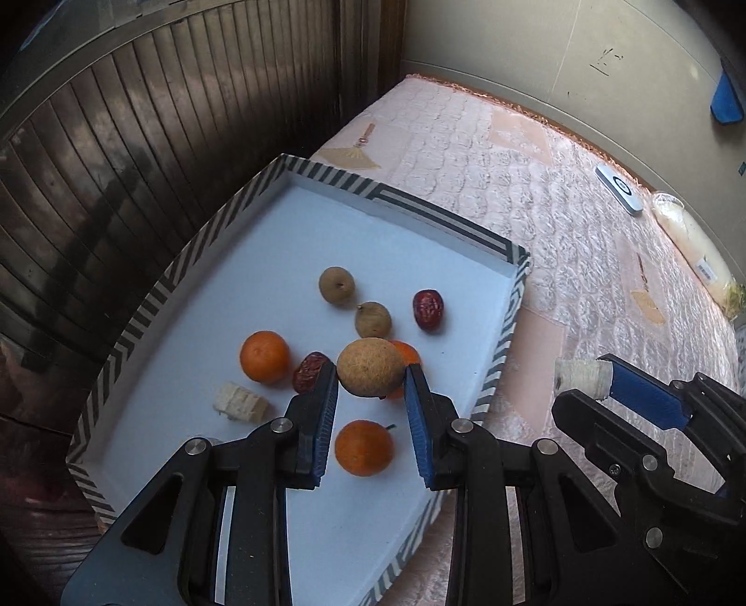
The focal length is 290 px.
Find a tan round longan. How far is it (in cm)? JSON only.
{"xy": [371, 367], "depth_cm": 10.8}
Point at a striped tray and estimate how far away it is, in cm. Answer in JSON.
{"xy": [154, 299], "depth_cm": 16.4}
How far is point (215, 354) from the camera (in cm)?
17.9
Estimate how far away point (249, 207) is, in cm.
21.9
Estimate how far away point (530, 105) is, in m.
0.487
